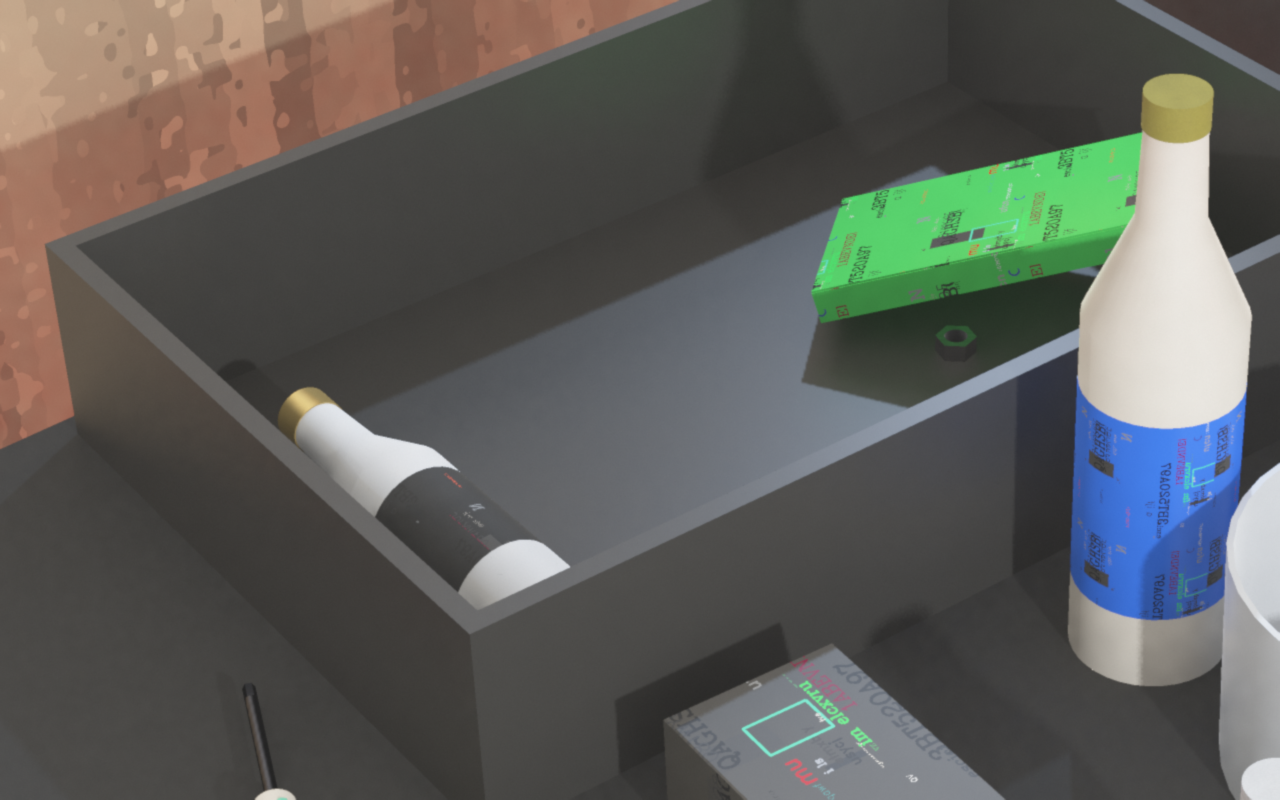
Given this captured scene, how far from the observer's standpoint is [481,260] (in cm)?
189.5

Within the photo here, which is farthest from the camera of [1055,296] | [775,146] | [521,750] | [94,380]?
[775,146]

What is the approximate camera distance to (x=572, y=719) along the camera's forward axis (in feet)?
4.989

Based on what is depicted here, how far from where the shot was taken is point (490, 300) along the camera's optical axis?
1.878 metres

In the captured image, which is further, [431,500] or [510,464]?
[510,464]

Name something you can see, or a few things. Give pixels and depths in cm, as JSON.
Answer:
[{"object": "book", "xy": [978, 229], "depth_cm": 181.3}]

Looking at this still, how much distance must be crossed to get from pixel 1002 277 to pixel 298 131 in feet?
1.642

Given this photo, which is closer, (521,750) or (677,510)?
(521,750)

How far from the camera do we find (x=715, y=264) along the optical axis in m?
1.898

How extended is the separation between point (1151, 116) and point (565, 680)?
0.358 m

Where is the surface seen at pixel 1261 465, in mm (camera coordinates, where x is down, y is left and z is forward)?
(34, -318, 1728)

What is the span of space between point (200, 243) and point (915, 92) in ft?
1.609

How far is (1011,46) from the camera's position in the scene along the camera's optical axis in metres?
1.984

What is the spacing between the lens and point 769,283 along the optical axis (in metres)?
1.880

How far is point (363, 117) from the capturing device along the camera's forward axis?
82.47 inches

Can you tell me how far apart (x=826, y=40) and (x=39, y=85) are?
0.455 meters

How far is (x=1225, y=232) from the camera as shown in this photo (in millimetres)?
1882

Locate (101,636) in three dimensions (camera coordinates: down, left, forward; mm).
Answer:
(116, 264, 1656)
